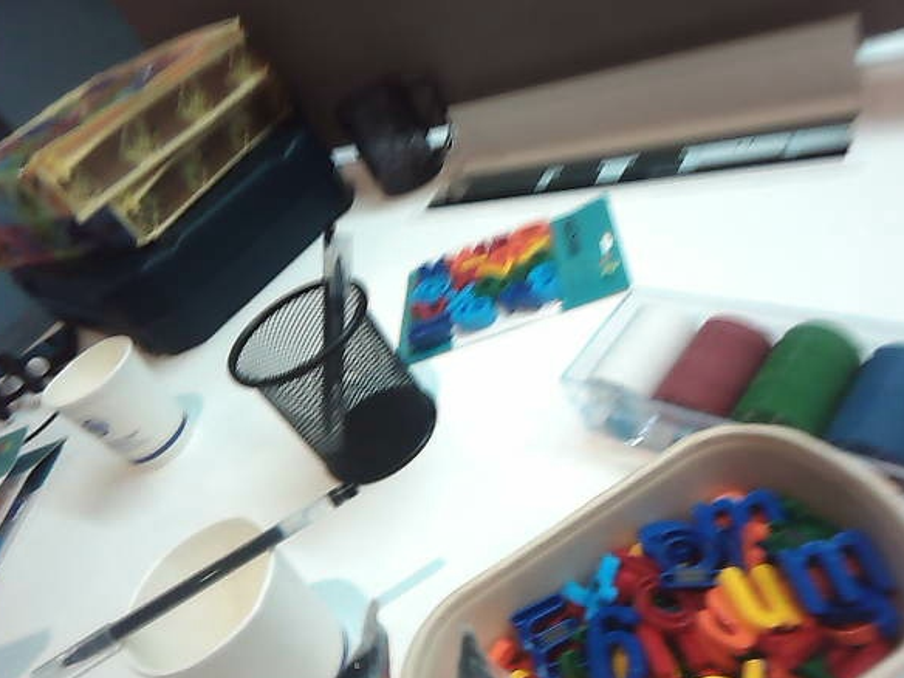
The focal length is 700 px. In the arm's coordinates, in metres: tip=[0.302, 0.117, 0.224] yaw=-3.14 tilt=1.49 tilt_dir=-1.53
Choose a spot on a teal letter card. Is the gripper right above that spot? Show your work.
Teal letter card: at (514, 271)
Where the gripper would land: below the picture
Gap right in the picture ~ -0.044 m
Gap up in the picture ~ 0.400 m
Picture right, in the arm's axes = (cos(yaw), sin(yaw)) = (cos(-3.14), sin(-3.14)) = (-1.000, -0.002)
Picture up, in the arm's axes = (-sin(yaw), cos(yaw)) = (0.002, -1.000)
Move = gap right * picture right + gap up * picture up = -0.044 * (-1.000, -0.002) + 0.400 * (0.002, -1.000) = (0.045, -0.400) m
Goal = tip + move = (0.302, 0.117) + (0.045, -0.400) = (0.347, -0.283) m
Length of the move = sqrt(0.045**2 + (-0.400)**2) = 0.403 m
Lined up (within 0.02 m)? 0.403 >= 0.02, so no
